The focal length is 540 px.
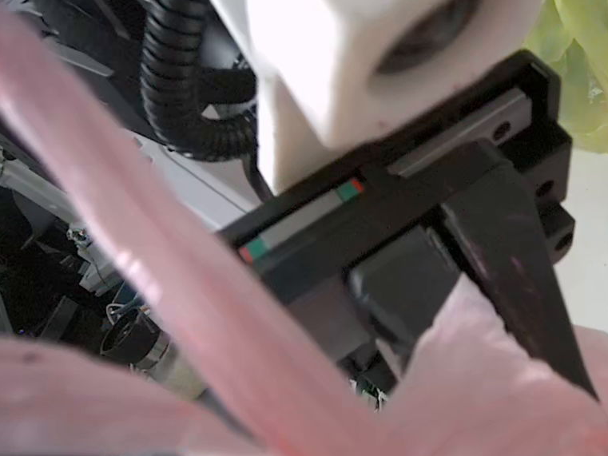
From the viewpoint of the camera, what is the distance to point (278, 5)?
0.064m

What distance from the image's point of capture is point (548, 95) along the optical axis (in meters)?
0.133

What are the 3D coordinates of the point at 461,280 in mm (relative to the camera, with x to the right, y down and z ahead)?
(33, 10, 109)

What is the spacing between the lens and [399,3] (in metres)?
0.054

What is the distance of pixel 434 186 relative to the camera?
121mm

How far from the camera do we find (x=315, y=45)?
6.1 centimetres

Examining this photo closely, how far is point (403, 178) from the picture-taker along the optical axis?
125 mm

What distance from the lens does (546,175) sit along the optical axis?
0.142 meters

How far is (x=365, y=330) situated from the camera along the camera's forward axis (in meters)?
0.127

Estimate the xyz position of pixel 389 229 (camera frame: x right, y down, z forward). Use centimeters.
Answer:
(1.9, 0.0, 11.9)

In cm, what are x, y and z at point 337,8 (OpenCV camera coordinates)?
(0.4, -2.0, 5.4)

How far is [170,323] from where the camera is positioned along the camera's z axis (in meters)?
0.078
